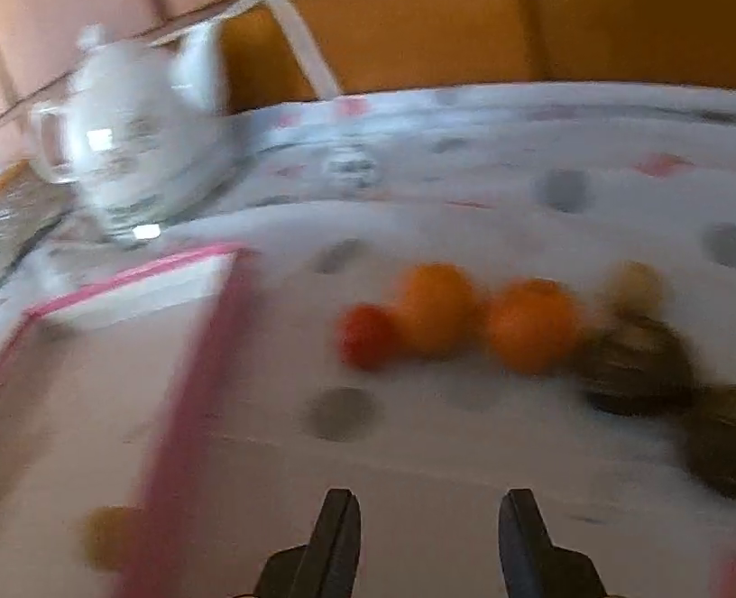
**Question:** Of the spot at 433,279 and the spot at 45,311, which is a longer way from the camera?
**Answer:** The spot at 45,311 is further.

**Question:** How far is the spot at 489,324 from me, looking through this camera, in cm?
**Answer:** That's 21.2 centimetres.

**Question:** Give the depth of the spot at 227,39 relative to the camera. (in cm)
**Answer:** It's 50.8 centimetres away.

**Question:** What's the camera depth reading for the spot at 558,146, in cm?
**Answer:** Somewhere near 35.6 centimetres.

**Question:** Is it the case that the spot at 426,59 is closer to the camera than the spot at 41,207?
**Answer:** yes

